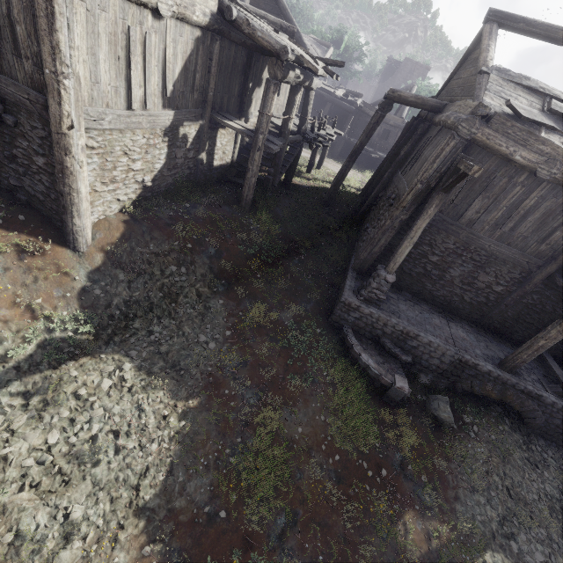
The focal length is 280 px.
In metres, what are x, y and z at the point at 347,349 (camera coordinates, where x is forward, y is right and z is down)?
(8.98, 2.12, 2.18)

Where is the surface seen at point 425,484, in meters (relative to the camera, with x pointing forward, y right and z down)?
(7.12, 3.64, 5.13)

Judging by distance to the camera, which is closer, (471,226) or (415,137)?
(471,226)

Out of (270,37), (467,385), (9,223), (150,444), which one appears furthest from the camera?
(467,385)

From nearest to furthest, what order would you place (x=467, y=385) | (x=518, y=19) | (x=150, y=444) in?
1. (x=150, y=444)
2. (x=467, y=385)
3. (x=518, y=19)

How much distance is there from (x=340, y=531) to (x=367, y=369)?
382cm

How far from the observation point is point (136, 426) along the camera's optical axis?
6023 mm

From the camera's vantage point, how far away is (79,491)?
507 cm

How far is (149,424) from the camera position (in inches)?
241

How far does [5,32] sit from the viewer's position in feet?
16.8

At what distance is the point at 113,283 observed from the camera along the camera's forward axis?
7.44 metres

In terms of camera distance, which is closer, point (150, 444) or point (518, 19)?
point (150, 444)

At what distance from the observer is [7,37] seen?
515 cm

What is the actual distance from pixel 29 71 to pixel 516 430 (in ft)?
50.9

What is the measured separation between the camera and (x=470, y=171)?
590cm

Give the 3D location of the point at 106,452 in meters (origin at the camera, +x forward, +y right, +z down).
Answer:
(5.57, -3.45, 3.38)

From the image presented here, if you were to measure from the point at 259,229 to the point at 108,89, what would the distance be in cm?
603

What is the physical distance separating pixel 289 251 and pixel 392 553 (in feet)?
30.1

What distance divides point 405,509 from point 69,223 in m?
10.3

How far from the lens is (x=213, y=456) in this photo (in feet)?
20.0

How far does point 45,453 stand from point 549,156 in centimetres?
1382

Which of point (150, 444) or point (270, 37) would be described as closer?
point (150, 444)

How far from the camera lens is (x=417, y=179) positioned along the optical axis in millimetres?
8859
